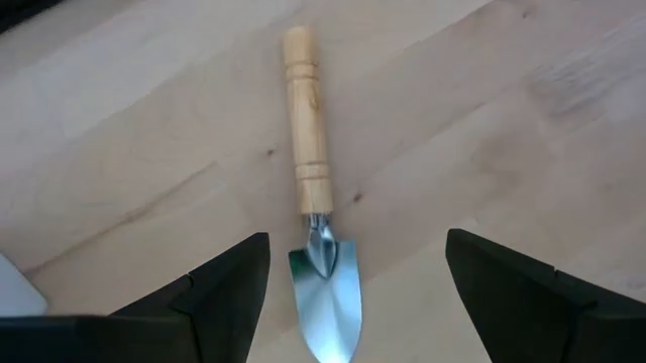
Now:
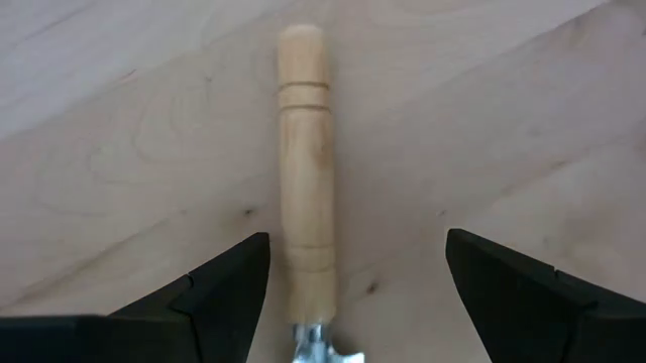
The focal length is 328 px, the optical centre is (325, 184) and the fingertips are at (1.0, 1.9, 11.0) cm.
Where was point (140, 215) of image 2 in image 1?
[200, 159]
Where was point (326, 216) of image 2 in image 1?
[321, 143]
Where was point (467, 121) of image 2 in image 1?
[410, 82]
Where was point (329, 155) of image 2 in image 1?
[320, 106]
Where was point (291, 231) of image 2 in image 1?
[298, 155]
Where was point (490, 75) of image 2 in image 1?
[421, 52]
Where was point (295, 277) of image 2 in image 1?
[302, 184]
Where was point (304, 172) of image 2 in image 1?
[305, 117]
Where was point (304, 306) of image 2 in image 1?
[310, 202]
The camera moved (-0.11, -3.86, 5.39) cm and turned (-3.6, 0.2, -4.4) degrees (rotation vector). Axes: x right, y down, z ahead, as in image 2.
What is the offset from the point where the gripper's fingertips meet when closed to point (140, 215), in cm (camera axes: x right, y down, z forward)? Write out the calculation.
Match in image 1: (200, 159)
Lens distortion: small
With the camera's turn undone = (200, 159) rotated by (3.6, -0.2, 4.4) degrees = (201, 128)
Disparity in y = 128 - 215 = -87 px
Pixels from centre = 128 - 184 = -56 px
Depth = (focal length * move down - pixels from centre * move ahead) / disparity = (328 * (-3.86) - (-56) * 5.39) / (-87) = (-1266.08 - (-301.84)) / (-87) = -964.24 / (-87) = 11.1 cm
Right of the camera = (x - centre x) * depth / focal length = (140 - 325) * 11.1 / 328 = -6.3 cm
Down from the camera = (y - centre y) * depth / focal length = (215 - 184) * 11.1 / 328 = 1.0 cm
From the fingertips = (right, down, depth) - fingertips = (-6.3, 1.0, 11.1) - (1.0, 1.9, 11.0) = (-7.3, -0.9, 0.1) cm
Would the fingertips close on that exact spot? no
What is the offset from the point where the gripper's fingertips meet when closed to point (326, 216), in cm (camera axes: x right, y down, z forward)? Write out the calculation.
Match in image 1: (321, 143)
Lens distortion: small
With the camera's turn undone = (321, 143) rotated by (3.6, -0.2, 4.4) degrees = (324, 122)
Disparity in y = 122 - 216 = -94 px
Pixels from centre = 122 - 184 = -62 px
Depth = (focal length * move down - pixels from centre * move ahead) / disparity = (328 * (-3.86) - (-62) * 5.39) / (-94) = (-1266.08 - (-334.18)) / (-94) = -931.9 / (-94) = 9.9 cm
Right of the camera = (x - centre x) * depth / focal length = (326 - 325) * 9.9 / 328 = 0.0 cm
Down from the camera = (y - centre y) * depth / focal length = (216 - 184) * 9.9 / 328 = 1.0 cm
From the fingertips = (right, down, depth) - fingertips = (0.0, 1.0, 9.9) - (1.0, 1.9, 11.0) = (-1.0, -0.9, -1.1) cm
Would the fingertips close on that exact spot? maybe
